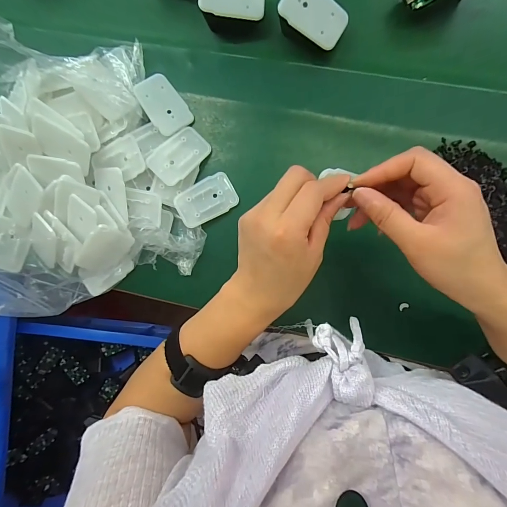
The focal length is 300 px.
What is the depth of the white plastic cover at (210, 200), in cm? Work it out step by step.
Opposite edges: (179, 215), (232, 185)
True size ≈ 7.1 cm
Size in the image = √((232 − 179)² + (215 − 185)²) = 61 px
Distance = focal length × true size / size in the image = 300 × 7.1 / 61 = 34.9 cm
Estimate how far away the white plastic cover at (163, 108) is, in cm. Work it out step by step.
Opposite edges: (146, 78), (179, 130)
True size ≈ 6.9 cm
Size in the image = √((179 − 146)² + (130 − 78)²) = 62 px
Distance = focal length × true size / size in the image = 300 × 6.9 / 62 = 33.4 cm
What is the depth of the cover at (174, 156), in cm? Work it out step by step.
Opposite edges: (156, 175), (201, 135)
True size ≈ 6.8 cm
Size in the image = √((201 − 156)² + (175 − 135)²) = 60 px
Distance = focal length × true size / size in the image = 300 × 6.8 / 60 = 34.0 cm
